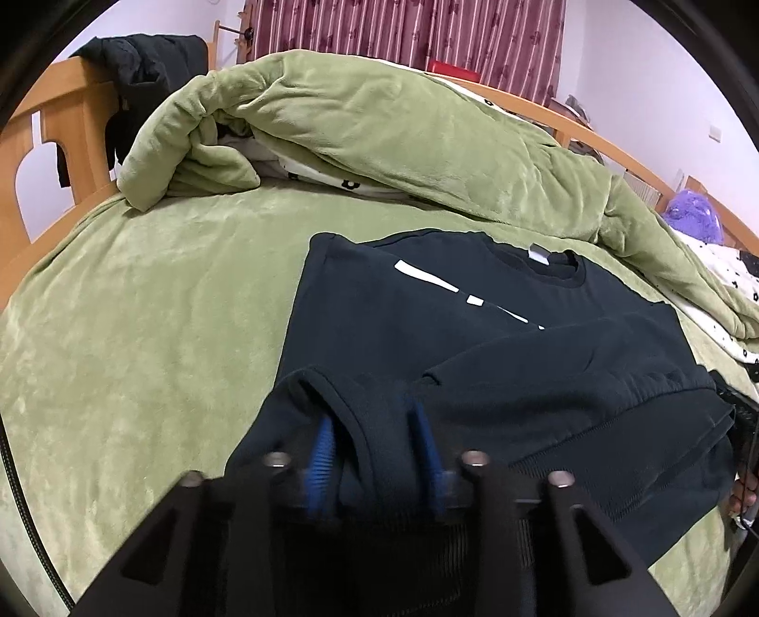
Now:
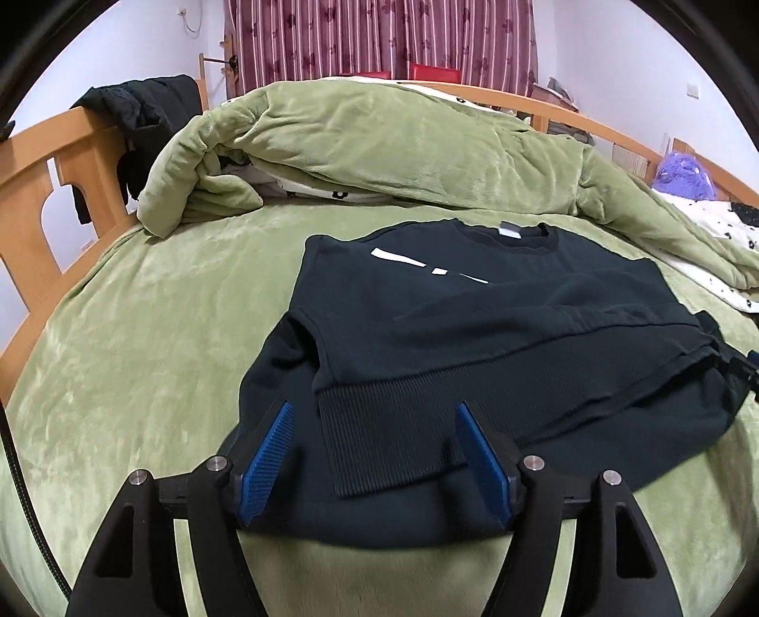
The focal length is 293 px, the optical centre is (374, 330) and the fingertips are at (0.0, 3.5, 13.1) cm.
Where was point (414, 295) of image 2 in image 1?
[449, 333]
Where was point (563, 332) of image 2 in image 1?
[623, 407]
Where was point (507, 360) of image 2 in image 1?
[573, 442]
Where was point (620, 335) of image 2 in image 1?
[664, 405]
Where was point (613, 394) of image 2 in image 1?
[657, 478]
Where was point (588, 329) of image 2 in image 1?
[642, 400]
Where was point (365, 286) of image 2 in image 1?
[385, 311]
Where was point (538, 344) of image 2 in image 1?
[603, 423]
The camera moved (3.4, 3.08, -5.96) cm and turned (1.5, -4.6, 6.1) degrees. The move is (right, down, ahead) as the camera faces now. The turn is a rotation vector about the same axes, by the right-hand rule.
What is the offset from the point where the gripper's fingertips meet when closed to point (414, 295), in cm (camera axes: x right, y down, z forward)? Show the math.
Match in image 1: (449, 333)
Lens distortion: small
Corrected for the turn = (449, 333) rotated by (-1.5, 4.6, -6.1) degrees = (475, 331)
Shift in x = 475 - 414 = 61 px
Pixels from centre = 475 - 374 = 101 px
Depth = (focal length · move right - pixels from centre · move ahead) / shift = (293 · 3.4 - 101 · (-5.96)) / 61 = (996.2 - (-601.96)) / 61 = 1598.16 / 61 = 26.2 cm
Right of the camera = (x - centre x) · depth / focal length = (414 - 374) · 26.2 / 293 = 3.6 cm
Down from the camera = (y - centre y) · depth / focal length = (295 - 330) · 26.2 / 293 = -3.1 cm
From the fingertips = (right, down, depth) - fingertips = (3.6, -3.1, 26.2) - (0.0, 3.5, 13.1) = (3.6, -6.6, 13.1) cm
If I closed now, would that point be between the fingertips? no
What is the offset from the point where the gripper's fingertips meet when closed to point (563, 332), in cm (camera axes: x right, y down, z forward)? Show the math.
Match in image 1: (623, 407)
Lens distortion: too large to triangulate
Depth by eye ≈ 17.0 cm
Right of the camera ≈ 12.9 cm
Down from the camera ≈ 0.2 cm
From the fingertips = (right, down, depth) - fingertips = (12.9, 0.2, 17.0) - (0.0, 3.5, 13.1) = (12.9, -3.3, 3.9) cm
If I closed now, would that point be between the fingertips? no
